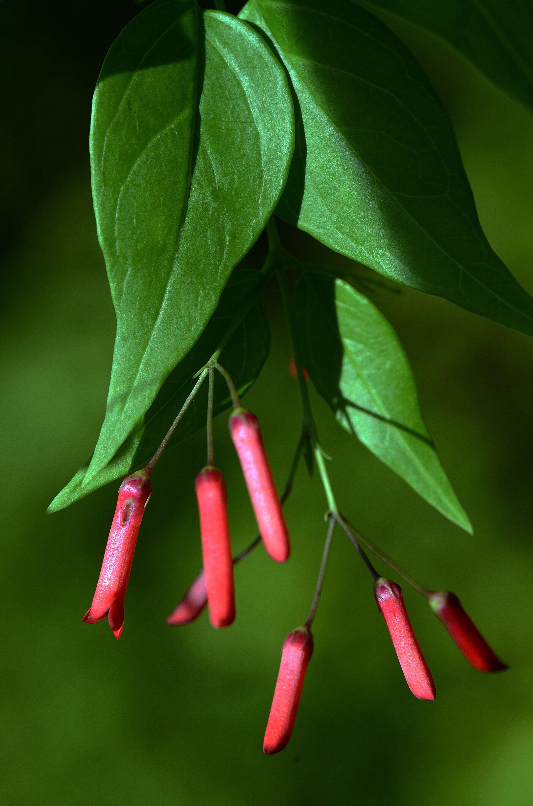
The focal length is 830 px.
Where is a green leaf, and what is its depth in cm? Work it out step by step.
Position in the image: (368, 385)
Edges: (306, 274), (468, 530)
Size in the image = √((468 - 306)² + (530 - 274)²) = 303 px
Real size ≈ 4.7 cm
Distance from the camera = focal length · real size / size in the image = 830 · 4.7 / 303 = 12.9 cm
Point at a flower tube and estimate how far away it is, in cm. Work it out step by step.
Position in the image: (119, 552)
Edges: (114, 636), (140, 470)
Size in the image = √((140 - 114)² + (636 - 470)²) = 168 px
Real size ≈ 2.0 cm
Distance from the camera = focal length · real size / size in the image = 830 · 2.0 / 168 = 9.9 cm
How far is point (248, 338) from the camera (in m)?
0.117
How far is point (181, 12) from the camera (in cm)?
9.7
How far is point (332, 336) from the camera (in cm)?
13.0
